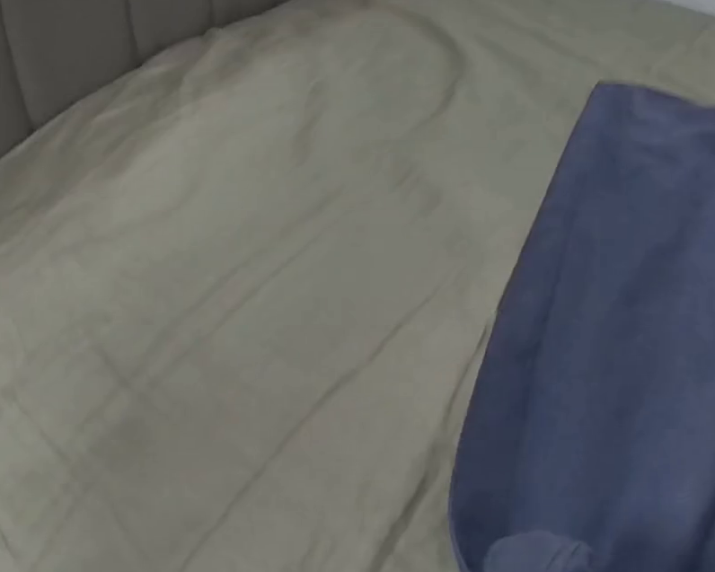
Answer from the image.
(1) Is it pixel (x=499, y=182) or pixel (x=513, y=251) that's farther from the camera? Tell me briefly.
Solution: My answer is pixel (x=499, y=182).
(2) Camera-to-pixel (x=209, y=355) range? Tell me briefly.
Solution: It's about 0.212 meters away.
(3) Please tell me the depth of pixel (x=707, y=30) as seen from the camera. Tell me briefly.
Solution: 0.626 meters.
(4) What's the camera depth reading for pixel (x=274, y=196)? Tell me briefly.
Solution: It's 0.298 meters away.
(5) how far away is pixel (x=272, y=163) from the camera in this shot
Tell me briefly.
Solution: Looks like 0.328 meters.
